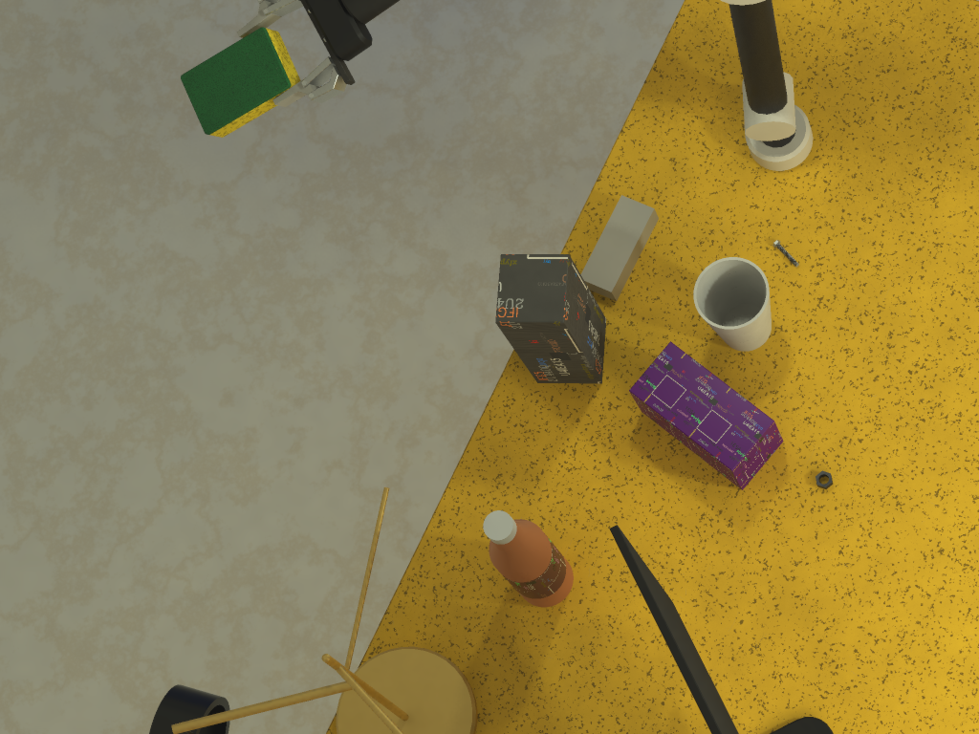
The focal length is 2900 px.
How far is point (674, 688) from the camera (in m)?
2.975
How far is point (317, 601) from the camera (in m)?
3.847
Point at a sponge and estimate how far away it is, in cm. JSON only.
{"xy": [240, 82], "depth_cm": 290.4}
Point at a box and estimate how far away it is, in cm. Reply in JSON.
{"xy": [707, 415], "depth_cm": 297.3}
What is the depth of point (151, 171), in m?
4.091
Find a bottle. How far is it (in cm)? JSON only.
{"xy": [528, 559], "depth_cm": 288.5}
